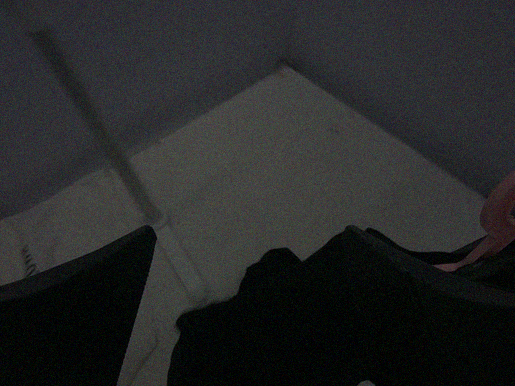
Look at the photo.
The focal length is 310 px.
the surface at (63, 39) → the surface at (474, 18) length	71.4cm.
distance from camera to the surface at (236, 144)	74.5cm.
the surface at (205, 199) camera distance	66.2cm.
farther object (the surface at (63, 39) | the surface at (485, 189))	The surface at (485, 189).
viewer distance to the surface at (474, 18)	56.9cm.
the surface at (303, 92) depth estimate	85.8cm.
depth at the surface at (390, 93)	78.0cm.
